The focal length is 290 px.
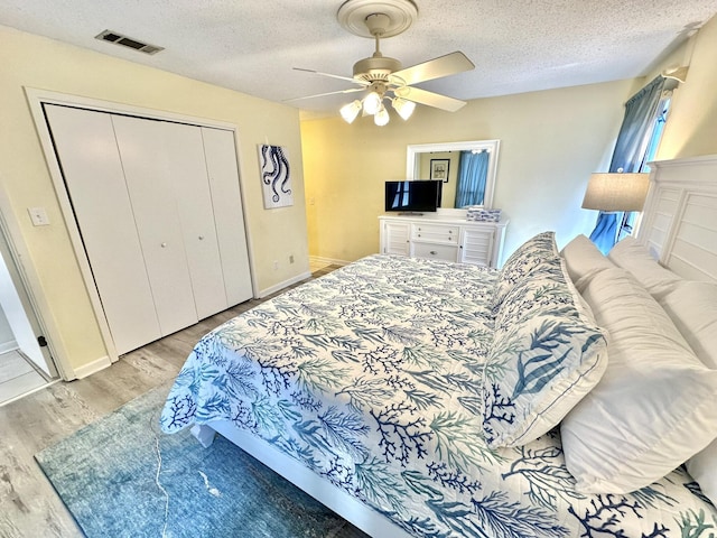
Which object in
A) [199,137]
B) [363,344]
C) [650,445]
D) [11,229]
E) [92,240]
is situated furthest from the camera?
[199,137]

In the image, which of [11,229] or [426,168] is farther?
[426,168]

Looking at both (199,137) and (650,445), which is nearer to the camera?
(650,445)

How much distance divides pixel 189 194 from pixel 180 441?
2.06 meters

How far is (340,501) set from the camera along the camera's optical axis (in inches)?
46.4

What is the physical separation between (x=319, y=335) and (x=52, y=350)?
2107 millimetres

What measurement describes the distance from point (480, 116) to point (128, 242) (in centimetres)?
372

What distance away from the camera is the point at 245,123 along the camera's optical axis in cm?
313

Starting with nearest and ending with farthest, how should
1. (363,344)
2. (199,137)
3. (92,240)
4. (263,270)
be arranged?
(363,344), (92,240), (199,137), (263,270)

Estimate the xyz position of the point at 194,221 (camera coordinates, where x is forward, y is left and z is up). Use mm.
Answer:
(2799, 1562, 453)

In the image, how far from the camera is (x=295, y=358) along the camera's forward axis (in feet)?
4.17

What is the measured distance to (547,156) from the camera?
3164 millimetres

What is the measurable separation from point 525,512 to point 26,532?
195cm

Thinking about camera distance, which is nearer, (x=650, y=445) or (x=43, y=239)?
(x=650, y=445)

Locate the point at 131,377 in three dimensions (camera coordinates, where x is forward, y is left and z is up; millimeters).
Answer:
(2197, 1695, -808)

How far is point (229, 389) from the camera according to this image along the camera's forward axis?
136cm

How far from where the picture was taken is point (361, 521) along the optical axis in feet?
3.76

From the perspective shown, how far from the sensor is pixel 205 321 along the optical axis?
3.02m

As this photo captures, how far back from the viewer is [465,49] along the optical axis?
82.3 inches

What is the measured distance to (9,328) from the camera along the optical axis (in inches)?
99.2

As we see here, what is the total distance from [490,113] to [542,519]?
3.63 meters

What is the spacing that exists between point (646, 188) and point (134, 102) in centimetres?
377

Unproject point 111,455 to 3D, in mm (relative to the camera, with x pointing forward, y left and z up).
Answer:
(1570, 1319, -996)
